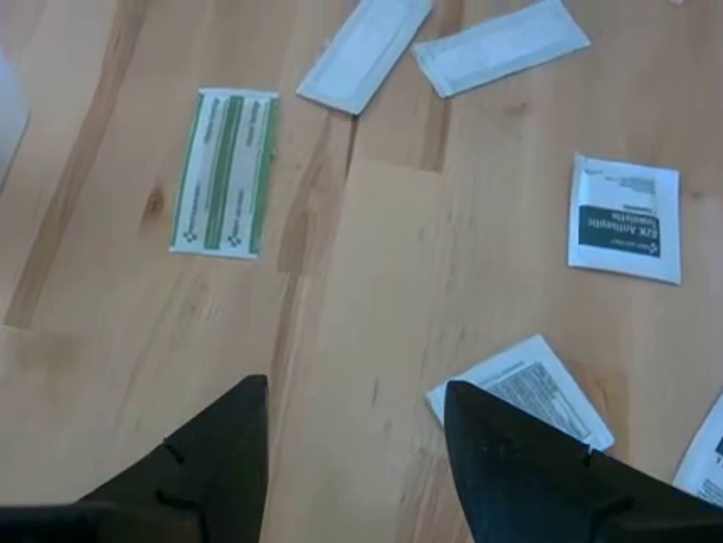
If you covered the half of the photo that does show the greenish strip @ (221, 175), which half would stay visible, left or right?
right

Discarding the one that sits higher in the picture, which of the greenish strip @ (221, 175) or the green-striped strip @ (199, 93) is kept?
the greenish strip

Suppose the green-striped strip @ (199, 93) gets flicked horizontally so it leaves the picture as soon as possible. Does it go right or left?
left

